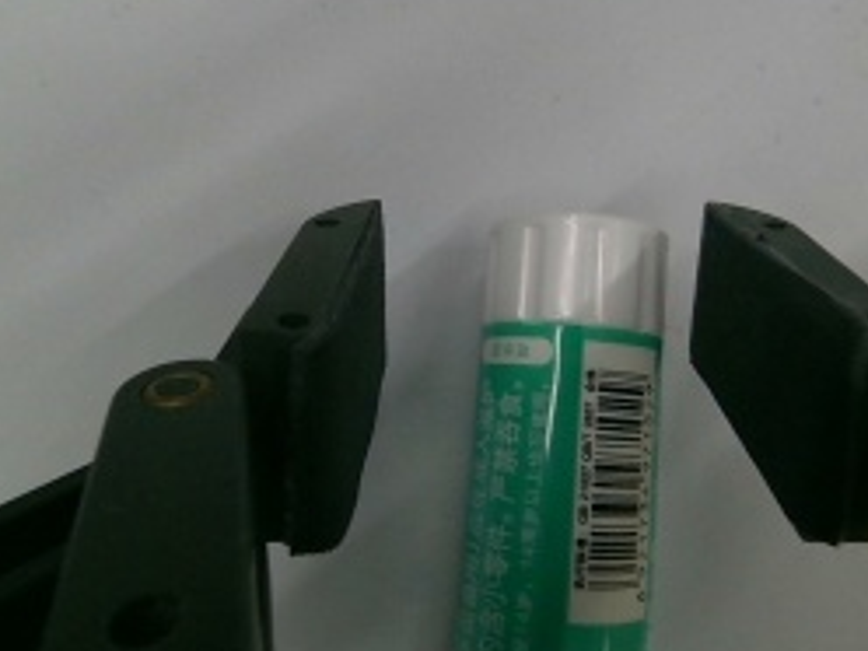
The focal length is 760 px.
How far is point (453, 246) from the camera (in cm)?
12.3
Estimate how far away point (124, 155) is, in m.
0.121
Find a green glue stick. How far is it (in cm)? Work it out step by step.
Location: (565, 428)
Opposite edges: (473, 440), (654, 453)
Apparent size = √((654 − 473)² + (453 − 440)²) = 181 px
Physical size ≈ 2.4 cm
Distance from the camera = focal length × physical size ÷ apparent size = 760 × 2.4 ÷ 181 = 10.1 cm
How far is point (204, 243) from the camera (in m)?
0.119
